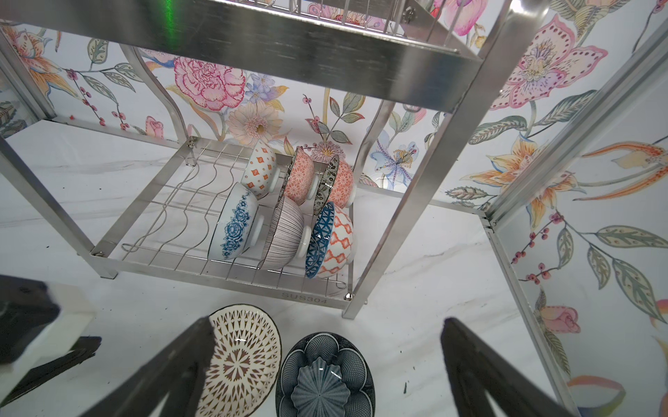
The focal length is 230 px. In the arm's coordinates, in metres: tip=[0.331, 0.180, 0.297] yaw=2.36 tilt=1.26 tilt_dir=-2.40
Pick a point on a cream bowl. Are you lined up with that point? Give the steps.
Cream bowl: at (242, 360)
Spot straight below the gripper: (291, 408)
Gap right in the picture ≈ -0.068 m
Gap up in the picture ≈ 0.046 m
Picture right, in the arm's axes = (cos(yaw), sin(yaw)) = (cos(2.36), sin(2.36)) = (-0.710, 0.704)
Picture up, in the arm's axes = (-sin(yaw), cos(yaw)) = (-0.704, -0.710)
Move = gap right × picture right + gap up × picture up = -0.068 × (-0.710, 0.704) + 0.046 × (-0.704, -0.710) = (0.016, -0.081) m
Goal = tip + move = (0.331, 0.180) + (0.016, -0.081) = (0.347, 0.099) m
Length of the move = √(0.016² + (-0.081)²) = 0.083 m
Lined up (within 0.02 m)? 0.083 ≥ 0.02, so no
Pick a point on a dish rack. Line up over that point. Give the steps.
Dish rack: at (223, 281)
Spot straight below the gripper: (291, 408)
Gap right in the picture ≈ -0.106 m
Gap up in the picture ≈ 0.123 m
Picture right, in the arm's axes = (cos(yaw), sin(yaw)) = (cos(2.36), sin(2.36)) = (-0.710, 0.704)
Picture up, in the arm's axes = (-sin(yaw), cos(yaw)) = (-0.704, -0.710)
Move = gap right × picture right + gap up × picture up = -0.106 × (-0.710, 0.704) + 0.123 × (-0.704, -0.710) = (-0.011, -0.162) m
Goal = tip + move = (0.331, 0.180) + (-0.011, -0.162) = (0.320, 0.018) m
Length of the move = √((-0.011)² + (-0.162)²) = 0.162 m
Lined up already (within 0.02 m)? 0.162 ≥ 0.02, so no
